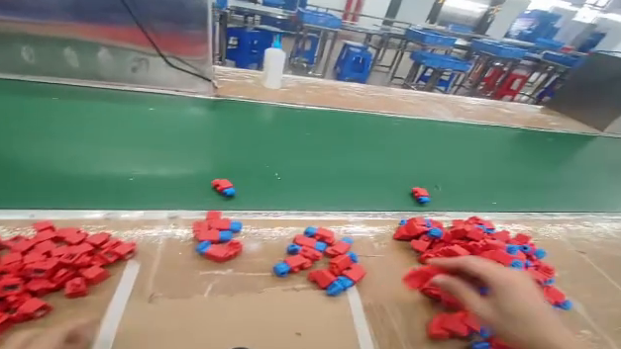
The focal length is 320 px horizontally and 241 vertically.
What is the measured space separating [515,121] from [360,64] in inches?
114.25

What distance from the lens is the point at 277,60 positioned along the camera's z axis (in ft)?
3.47

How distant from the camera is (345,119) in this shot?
1046 mm

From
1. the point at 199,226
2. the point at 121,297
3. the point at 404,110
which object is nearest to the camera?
the point at 121,297

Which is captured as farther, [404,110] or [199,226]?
[404,110]

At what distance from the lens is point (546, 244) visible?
1.851 ft

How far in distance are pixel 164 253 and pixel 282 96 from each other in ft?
2.67

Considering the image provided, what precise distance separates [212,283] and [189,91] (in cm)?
79.1

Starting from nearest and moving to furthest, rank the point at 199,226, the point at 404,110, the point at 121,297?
the point at 121,297
the point at 199,226
the point at 404,110

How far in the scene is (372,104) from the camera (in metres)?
1.15

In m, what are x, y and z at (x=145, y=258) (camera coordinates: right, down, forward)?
(-0.212, 0.144, 0.404)

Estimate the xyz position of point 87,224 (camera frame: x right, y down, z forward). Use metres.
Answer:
(-0.308, 0.092, 0.440)

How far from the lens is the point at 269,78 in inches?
43.63

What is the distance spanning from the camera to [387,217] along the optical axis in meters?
0.57

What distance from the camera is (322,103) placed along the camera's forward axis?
1.06m

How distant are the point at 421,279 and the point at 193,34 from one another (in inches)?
35.58

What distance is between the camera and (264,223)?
0.50 m

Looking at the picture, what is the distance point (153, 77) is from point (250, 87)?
0.30 meters

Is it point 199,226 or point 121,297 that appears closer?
point 121,297

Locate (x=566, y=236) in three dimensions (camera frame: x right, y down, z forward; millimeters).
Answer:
(512, 163, 607)

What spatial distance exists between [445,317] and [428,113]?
3.283 feet

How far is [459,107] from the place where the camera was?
1.36 m
